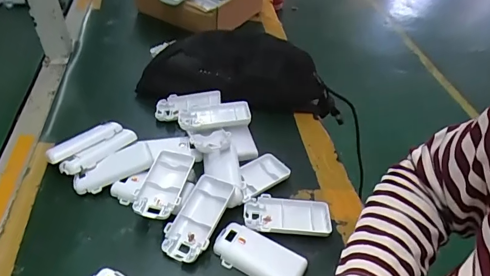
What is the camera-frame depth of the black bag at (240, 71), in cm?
59.8
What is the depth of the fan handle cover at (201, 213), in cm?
41.6
